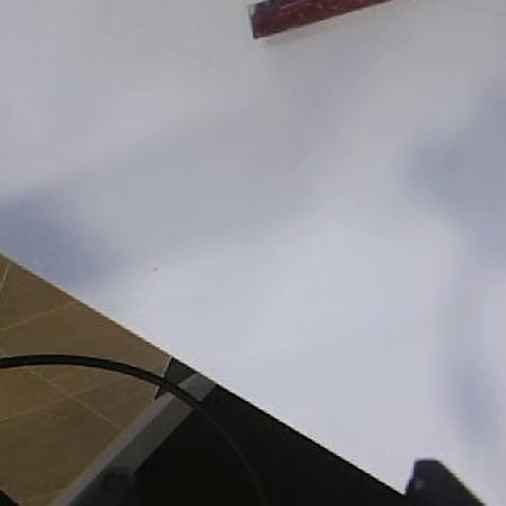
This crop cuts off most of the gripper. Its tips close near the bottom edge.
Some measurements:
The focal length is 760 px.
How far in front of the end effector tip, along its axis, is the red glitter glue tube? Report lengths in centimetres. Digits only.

26.4

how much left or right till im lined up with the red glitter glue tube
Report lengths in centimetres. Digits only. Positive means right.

0.6

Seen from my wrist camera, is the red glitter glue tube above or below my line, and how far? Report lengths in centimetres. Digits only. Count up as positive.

5.4

